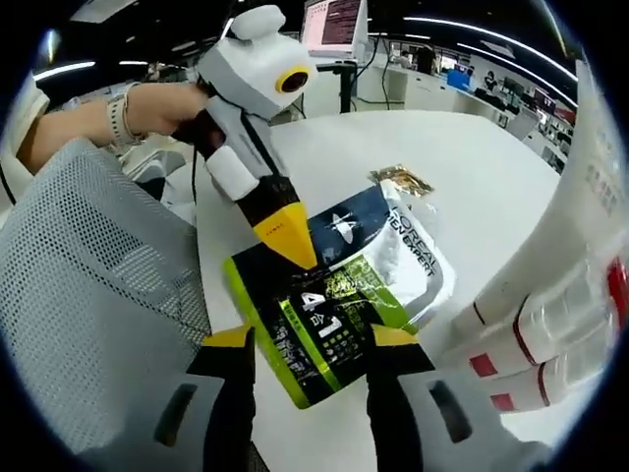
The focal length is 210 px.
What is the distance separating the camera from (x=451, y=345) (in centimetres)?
11.0

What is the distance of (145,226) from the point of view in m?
0.152

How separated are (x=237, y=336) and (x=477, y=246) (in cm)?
22.4

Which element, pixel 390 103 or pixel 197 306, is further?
pixel 390 103

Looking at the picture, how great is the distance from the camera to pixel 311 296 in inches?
5.12

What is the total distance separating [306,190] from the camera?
0.746 ft

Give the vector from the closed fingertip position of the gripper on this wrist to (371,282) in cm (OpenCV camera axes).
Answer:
(2.9, -2.4, 0.7)

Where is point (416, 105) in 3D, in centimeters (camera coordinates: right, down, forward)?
(132.9, -165.9, 201.2)

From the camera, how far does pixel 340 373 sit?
10.3cm

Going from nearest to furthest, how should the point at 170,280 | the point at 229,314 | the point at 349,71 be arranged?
1. the point at 229,314
2. the point at 170,280
3. the point at 349,71

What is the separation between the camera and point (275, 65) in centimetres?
9.7

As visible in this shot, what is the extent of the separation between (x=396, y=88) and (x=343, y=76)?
3.150m

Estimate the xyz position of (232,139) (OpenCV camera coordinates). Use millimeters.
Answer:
(-45, -55, 103)

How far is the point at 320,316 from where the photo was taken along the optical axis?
123 millimetres

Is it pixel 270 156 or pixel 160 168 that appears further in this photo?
pixel 160 168

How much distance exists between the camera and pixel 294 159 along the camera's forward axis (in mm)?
275

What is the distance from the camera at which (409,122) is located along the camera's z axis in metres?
0.392

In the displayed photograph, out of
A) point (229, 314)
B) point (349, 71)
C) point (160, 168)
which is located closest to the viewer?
point (229, 314)

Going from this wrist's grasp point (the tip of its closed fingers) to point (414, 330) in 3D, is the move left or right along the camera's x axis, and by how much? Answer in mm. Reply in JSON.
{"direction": "right", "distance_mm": 59}

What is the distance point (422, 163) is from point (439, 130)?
0.227 meters

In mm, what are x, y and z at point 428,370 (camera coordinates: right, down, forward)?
(46, 53, 60)

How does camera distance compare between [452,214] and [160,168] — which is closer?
[452,214]

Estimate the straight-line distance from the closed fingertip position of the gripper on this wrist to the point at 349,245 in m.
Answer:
0.055

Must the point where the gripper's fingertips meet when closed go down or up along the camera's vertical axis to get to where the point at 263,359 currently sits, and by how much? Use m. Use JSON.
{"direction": "down", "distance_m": 0.025}

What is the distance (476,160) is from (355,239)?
34.7cm

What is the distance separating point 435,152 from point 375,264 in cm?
27.8

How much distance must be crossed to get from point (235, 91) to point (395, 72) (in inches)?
144.58
